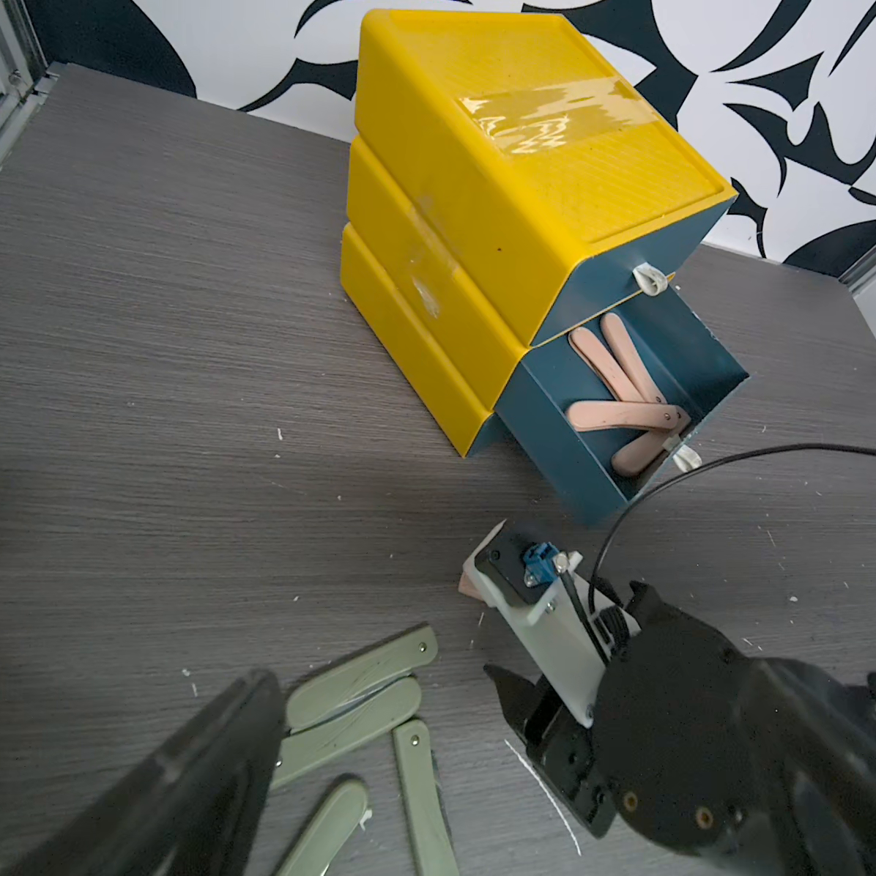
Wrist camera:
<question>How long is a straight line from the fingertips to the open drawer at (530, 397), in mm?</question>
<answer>Roughly 245 millimeters.</answer>
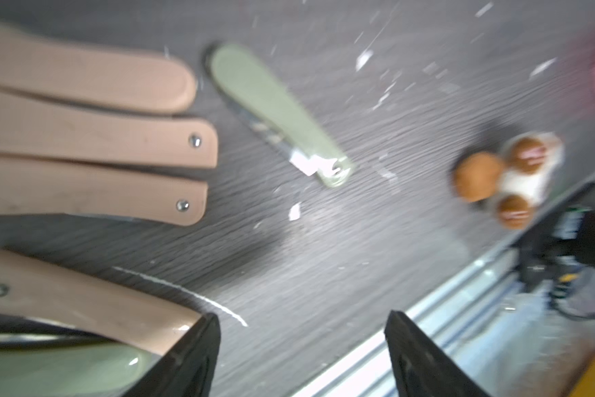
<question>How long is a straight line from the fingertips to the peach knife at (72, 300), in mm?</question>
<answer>Roughly 103 millimeters.</answer>
